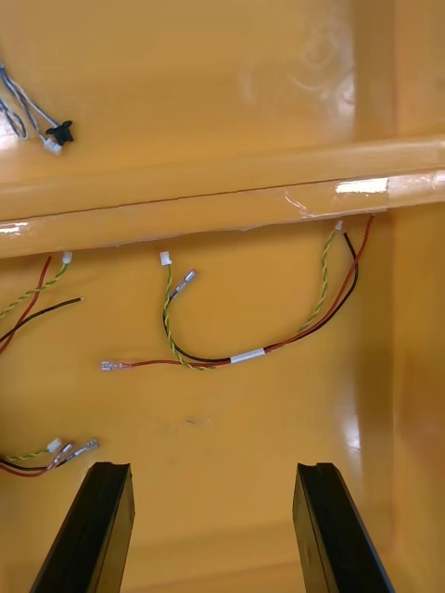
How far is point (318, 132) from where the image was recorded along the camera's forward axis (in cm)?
21.9

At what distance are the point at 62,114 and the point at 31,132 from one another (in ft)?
0.067

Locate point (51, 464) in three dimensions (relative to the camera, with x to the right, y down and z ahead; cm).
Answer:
(-10.9, 11.3, 24.2)

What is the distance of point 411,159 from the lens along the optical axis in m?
0.164

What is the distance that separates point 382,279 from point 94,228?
0.610 feet

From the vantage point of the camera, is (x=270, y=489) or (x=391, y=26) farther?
(x=270, y=489)

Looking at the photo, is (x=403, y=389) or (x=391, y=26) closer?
(x=391, y=26)

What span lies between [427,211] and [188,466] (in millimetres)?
228

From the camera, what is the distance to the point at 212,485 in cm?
26.5

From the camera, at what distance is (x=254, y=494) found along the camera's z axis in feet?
0.888

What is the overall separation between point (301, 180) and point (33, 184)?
0.115 m

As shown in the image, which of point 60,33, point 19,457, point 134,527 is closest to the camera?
point 60,33

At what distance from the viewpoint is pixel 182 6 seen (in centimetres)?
19.8

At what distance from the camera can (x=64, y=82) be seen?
20.1 cm

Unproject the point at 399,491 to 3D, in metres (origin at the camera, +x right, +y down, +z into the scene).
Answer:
(0.142, 0.151, 0.279)

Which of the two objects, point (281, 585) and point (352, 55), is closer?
point (352, 55)

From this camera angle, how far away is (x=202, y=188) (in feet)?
0.520

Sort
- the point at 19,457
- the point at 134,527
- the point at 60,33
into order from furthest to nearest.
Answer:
1. the point at 134,527
2. the point at 19,457
3. the point at 60,33

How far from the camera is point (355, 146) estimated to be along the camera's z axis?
0.161m

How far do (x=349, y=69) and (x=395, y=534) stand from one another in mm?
340

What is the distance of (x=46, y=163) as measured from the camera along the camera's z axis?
20.9 centimetres

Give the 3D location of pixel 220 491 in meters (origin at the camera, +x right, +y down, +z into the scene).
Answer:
(0.004, 0.144, 0.267)

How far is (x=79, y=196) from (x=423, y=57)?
7.83 inches
